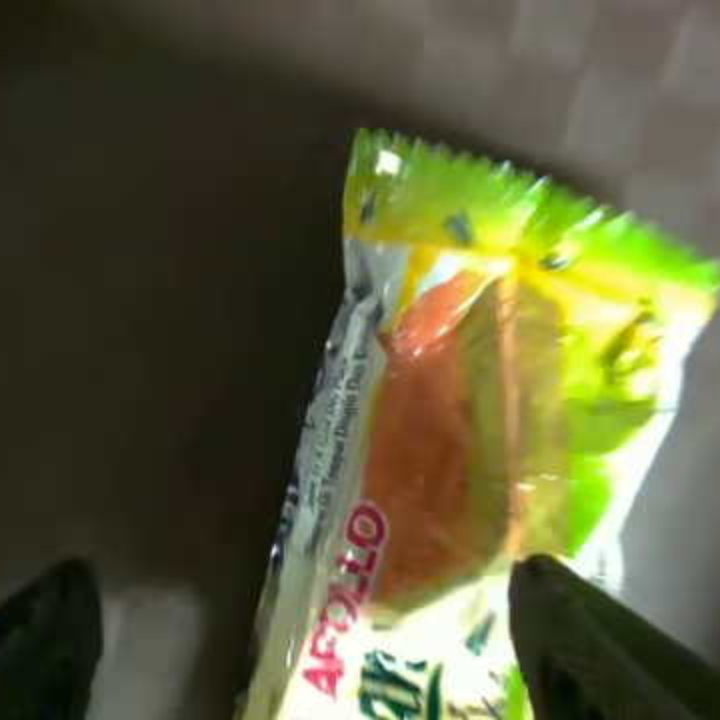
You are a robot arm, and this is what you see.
In tool coordinates, the vertical delta from the gripper's pointing axis to the wrapper is 2.7 centimetres up.
The left/right displacement of the wrapper relative to the tool tip is 2.4 centimetres right.
